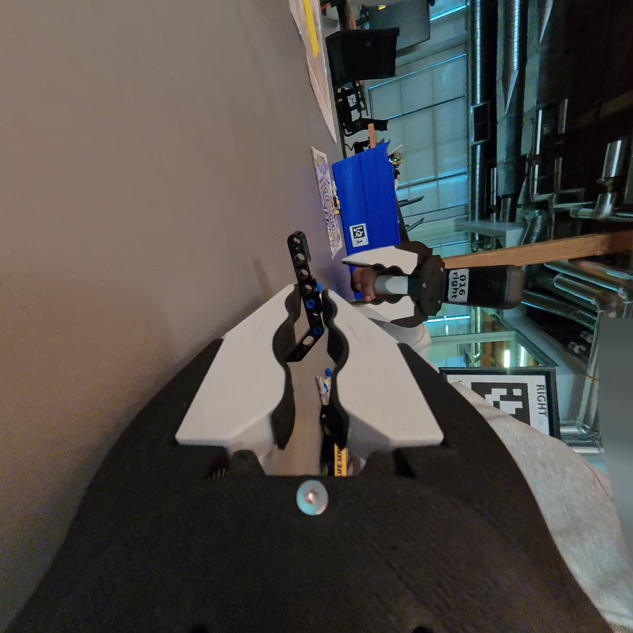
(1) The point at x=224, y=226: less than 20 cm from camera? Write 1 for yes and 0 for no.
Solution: 1
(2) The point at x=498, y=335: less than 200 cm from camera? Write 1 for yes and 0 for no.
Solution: 0
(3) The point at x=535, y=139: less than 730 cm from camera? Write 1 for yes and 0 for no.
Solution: 1
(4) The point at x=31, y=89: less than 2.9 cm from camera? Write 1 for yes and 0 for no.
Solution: 0
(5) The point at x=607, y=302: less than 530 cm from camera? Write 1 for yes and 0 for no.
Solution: 1
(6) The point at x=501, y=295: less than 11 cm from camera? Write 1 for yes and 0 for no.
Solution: 0
